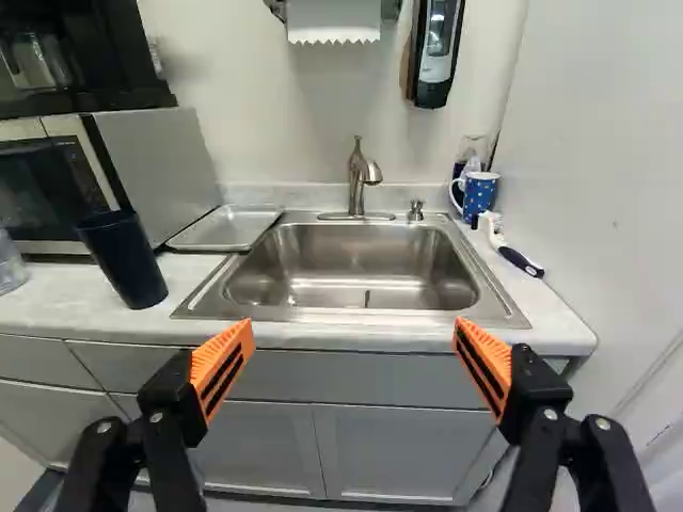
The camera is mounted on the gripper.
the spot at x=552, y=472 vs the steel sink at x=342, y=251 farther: The steel sink at x=342, y=251
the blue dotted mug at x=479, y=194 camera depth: 682 millimetres
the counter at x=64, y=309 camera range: 448 millimetres
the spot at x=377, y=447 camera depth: 542 millimetres
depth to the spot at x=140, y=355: 436 millimetres
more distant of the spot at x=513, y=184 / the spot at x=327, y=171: The spot at x=327, y=171
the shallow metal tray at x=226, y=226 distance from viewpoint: 752 millimetres
